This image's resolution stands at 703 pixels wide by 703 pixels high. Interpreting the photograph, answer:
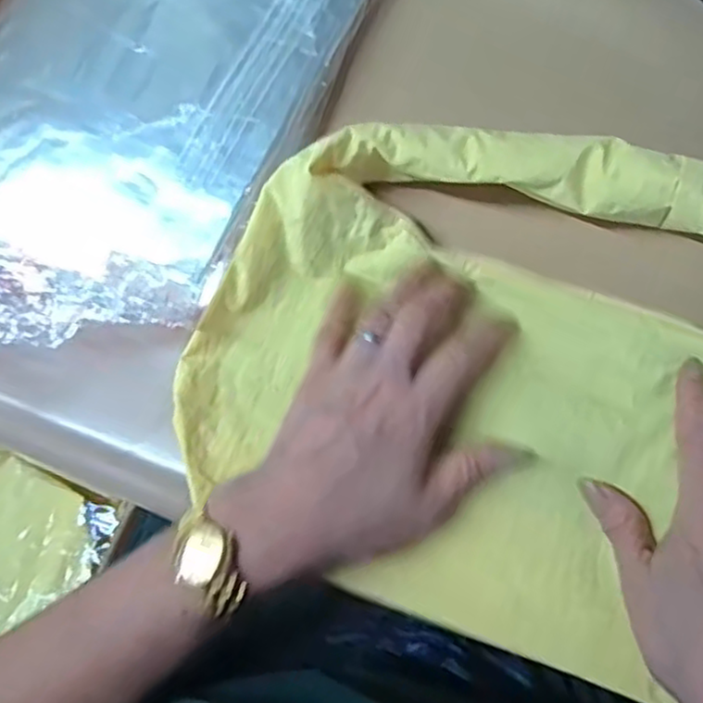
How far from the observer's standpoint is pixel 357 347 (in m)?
0.356

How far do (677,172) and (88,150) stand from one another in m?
0.345

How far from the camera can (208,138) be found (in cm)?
42.1

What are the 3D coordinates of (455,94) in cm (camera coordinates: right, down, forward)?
(6.7, -16.3, 41.3)

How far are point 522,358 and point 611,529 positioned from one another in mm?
96

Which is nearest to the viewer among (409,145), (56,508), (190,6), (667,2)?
(409,145)

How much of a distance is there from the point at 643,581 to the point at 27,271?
0.358 m

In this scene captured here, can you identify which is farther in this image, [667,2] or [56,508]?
[56,508]

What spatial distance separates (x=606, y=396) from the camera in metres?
0.354

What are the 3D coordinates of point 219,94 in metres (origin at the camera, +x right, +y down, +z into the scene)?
(-0.079, -0.161, 0.426)

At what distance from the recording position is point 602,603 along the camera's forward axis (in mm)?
342

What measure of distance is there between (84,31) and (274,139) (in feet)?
0.485

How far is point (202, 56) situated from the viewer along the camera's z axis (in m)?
0.433

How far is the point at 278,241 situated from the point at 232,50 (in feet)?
0.436

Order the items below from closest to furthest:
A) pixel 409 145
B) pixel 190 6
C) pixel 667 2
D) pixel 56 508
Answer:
1. pixel 409 145
2. pixel 667 2
3. pixel 190 6
4. pixel 56 508

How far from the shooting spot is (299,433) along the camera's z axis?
1.136 feet

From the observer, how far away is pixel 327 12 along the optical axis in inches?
16.94

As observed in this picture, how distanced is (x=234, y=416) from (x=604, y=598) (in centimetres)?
21.3

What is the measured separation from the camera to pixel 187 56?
43.5 cm

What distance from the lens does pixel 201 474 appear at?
378 mm

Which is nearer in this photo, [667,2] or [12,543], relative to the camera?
[667,2]

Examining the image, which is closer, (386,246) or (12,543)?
(386,246)

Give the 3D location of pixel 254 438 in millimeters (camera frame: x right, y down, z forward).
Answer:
(-48, 43, 389)
